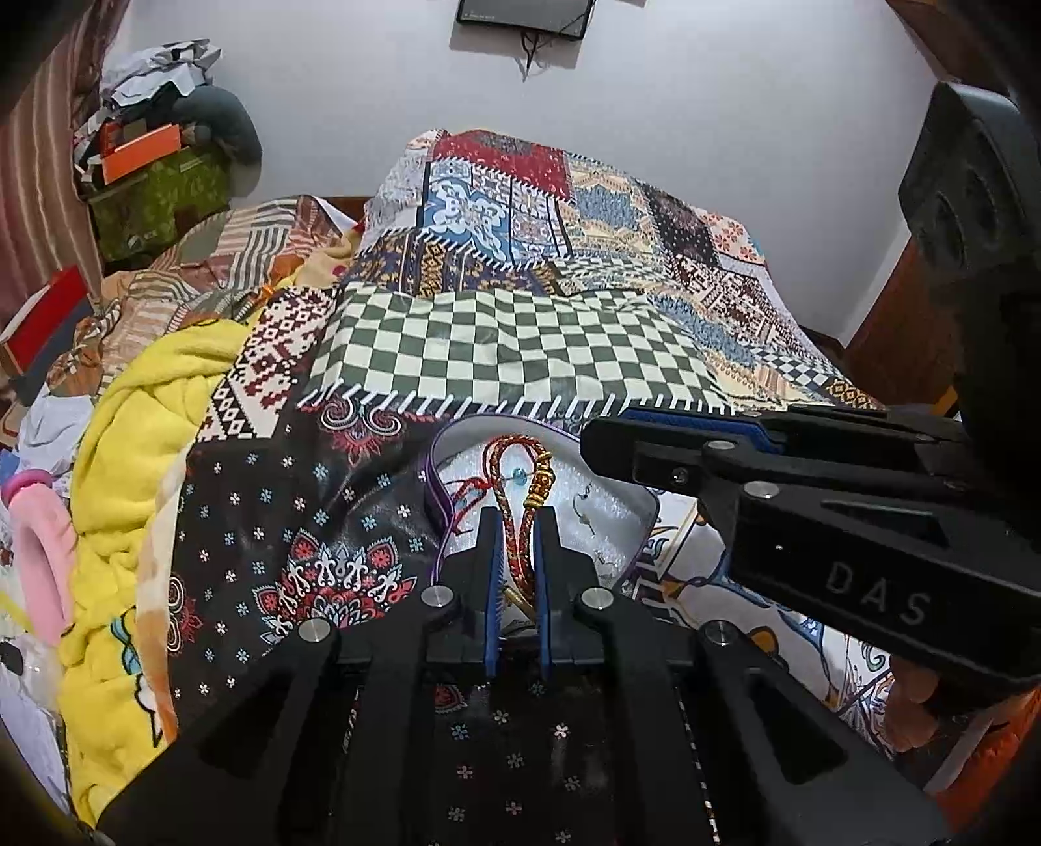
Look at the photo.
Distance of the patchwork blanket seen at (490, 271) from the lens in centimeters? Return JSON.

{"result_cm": 44.8}

